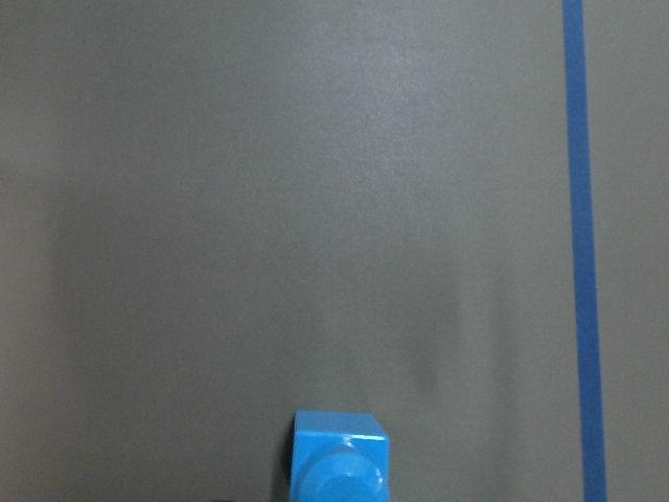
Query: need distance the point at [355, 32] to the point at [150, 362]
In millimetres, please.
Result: 168 millimetres
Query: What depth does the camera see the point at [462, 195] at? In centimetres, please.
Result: 21.3 centimetres
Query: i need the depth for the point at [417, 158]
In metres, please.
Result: 0.214 metres
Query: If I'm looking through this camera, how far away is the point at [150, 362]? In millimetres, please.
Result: 193 millimetres
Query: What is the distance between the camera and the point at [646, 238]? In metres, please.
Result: 0.217 metres
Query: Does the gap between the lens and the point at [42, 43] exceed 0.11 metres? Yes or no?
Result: yes
